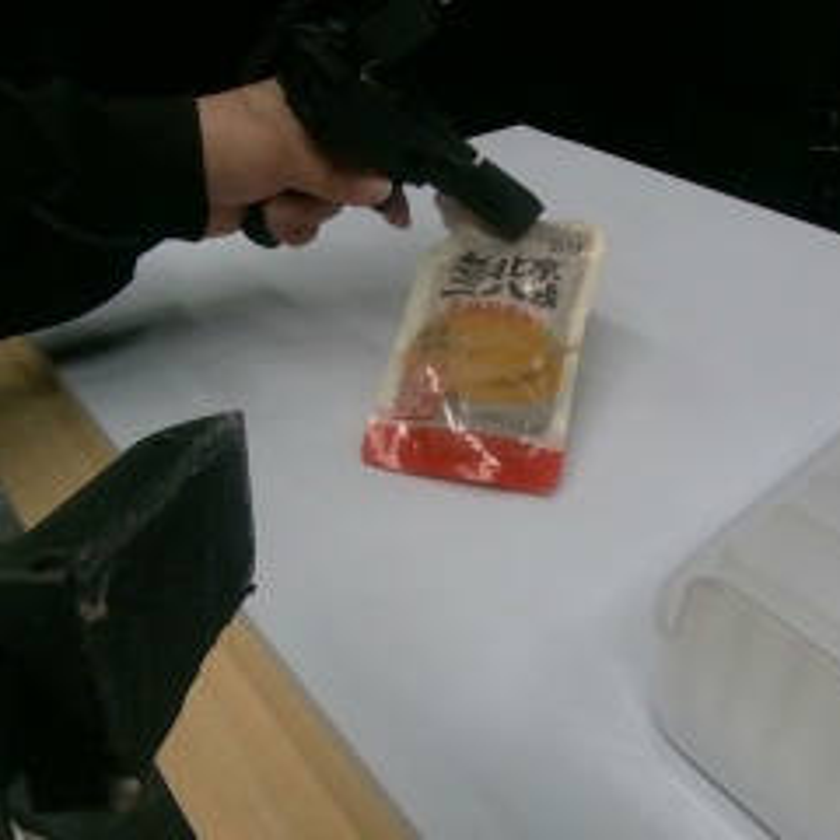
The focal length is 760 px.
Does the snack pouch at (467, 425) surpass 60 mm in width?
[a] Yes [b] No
a
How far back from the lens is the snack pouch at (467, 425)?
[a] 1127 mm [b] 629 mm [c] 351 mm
c
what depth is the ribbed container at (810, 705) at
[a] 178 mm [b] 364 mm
a
